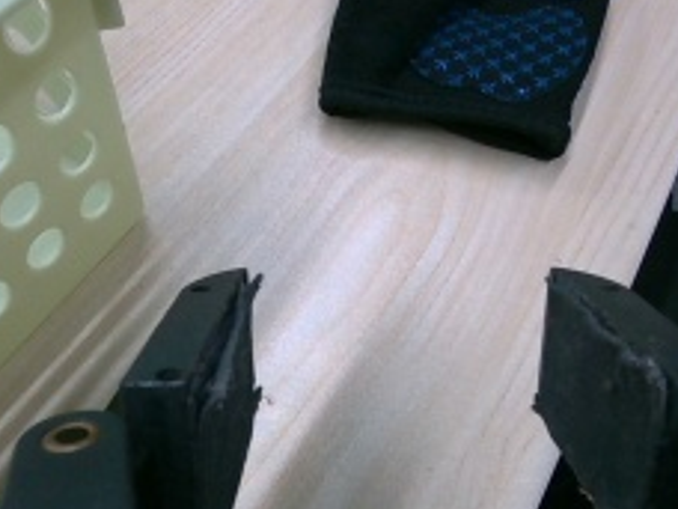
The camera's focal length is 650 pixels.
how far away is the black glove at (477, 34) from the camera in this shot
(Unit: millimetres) It's 193 millimetres away.
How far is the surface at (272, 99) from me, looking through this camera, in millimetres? 188 millimetres.
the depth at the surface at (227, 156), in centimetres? Looks like 17.6 centimetres.
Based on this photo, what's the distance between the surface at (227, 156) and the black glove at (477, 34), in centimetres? My estimate is 8.3 centimetres.
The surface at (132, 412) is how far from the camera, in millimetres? It's 70 millimetres away.
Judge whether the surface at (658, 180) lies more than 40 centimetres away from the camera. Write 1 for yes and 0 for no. 0
